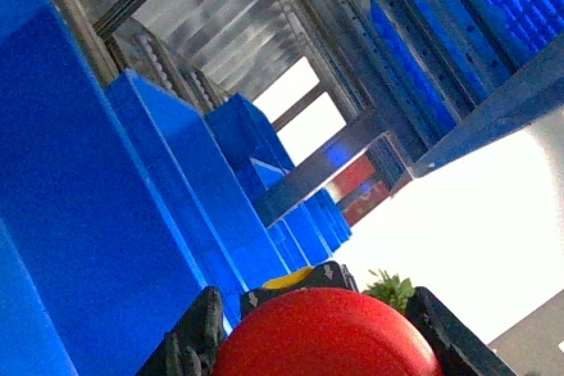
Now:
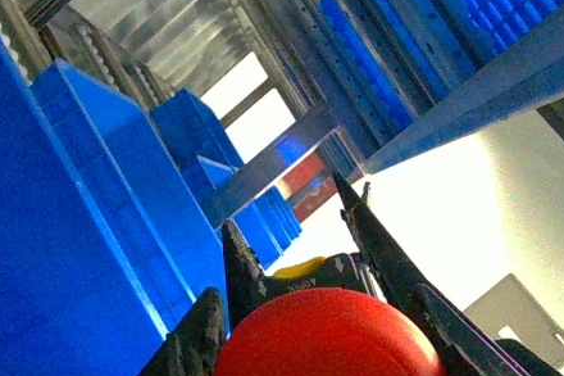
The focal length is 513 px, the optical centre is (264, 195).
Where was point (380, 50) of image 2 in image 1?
[425, 58]
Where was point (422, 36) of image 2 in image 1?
[462, 47]
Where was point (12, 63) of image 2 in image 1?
[91, 75]
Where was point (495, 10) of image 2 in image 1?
[530, 23]
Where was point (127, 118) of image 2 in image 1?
[186, 122]
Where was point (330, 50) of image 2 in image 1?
[379, 57]
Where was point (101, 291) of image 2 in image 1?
[166, 277]
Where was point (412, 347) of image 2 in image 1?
on the gripper
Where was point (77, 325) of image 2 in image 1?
[144, 306]
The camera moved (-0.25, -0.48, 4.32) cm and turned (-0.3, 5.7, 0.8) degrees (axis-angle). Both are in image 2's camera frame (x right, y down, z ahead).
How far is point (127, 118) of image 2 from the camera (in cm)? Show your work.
Match in image 1: (186, 122)
Lens distortion: small
Corrected for the turn = (186, 122) rotated by (0.3, -5.7, -0.8) degrees = (132, 119)
Parallax in x = 132 - 127 = 5 px, too small to triangulate
Depth ≈ 91.2 cm
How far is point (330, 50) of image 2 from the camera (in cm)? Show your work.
Match in image 1: (379, 57)
Lens distortion: small
Corrected for the turn = (379, 57) rotated by (0.3, -5.7, -0.8) degrees = (325, 55)
Parallax in x = 325 - 330 = -5 px, too small to triangulate
Depth ≈ 85.0 cm
